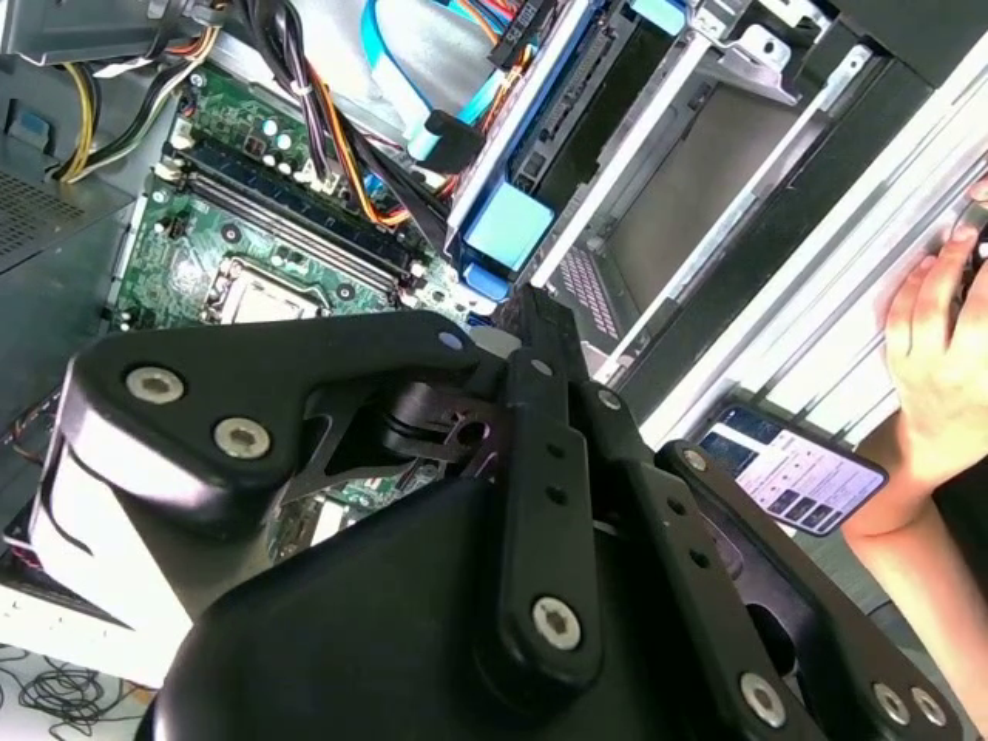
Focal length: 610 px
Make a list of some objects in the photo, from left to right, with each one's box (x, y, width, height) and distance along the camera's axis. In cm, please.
- black cable: [0, 658, 142, 83]; 188.9 cm
- black cable: [86, 63, 99, 104]; 33.5 cm
- green motherboard: [111, 68, 358, 443]; 37.7 cm
- black cable: [238, 0, 210, 249]; 25.8 cm
- blue flat cable: [361, 0, 144, 159]; 15.8 cm
- smartphone: [698, 404, 190, 133]; 47.7 cm
- smartphone: [957, 205, 31, 104]; 37.4 cm

